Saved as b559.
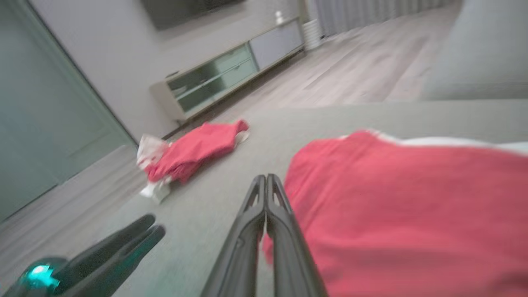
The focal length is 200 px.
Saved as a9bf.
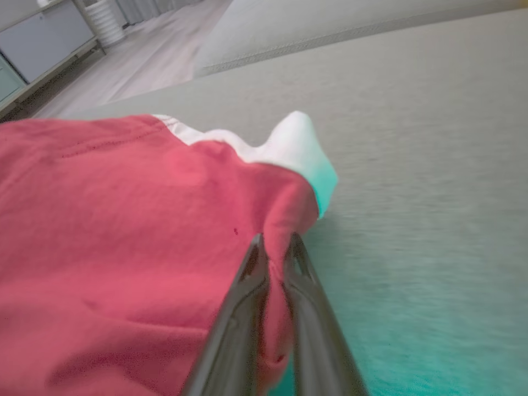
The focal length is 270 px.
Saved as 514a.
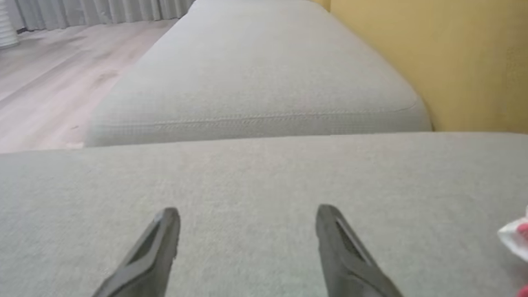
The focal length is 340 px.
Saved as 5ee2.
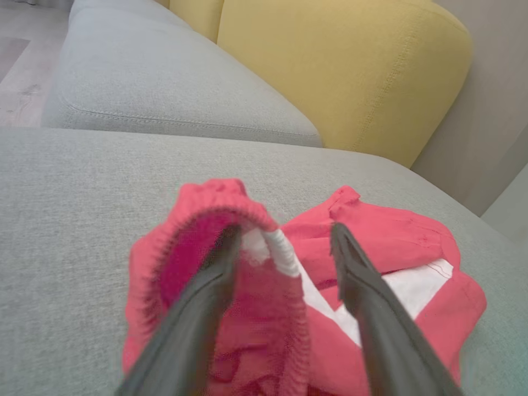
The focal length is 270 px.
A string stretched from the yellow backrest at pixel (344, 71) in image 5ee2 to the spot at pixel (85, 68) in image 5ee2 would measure 1.8 feet.
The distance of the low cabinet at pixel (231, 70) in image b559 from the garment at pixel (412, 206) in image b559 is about 7.3 feet.
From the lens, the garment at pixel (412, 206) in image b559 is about 0.4 feet away.
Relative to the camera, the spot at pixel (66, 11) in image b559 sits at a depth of 4.7 feet.
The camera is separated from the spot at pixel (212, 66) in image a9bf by 1.6 feet.
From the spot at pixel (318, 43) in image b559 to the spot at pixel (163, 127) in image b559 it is 8.4 feet.
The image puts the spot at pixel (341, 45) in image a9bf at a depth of 0.9 feet.
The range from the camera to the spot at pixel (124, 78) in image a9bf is 6.2 feet.
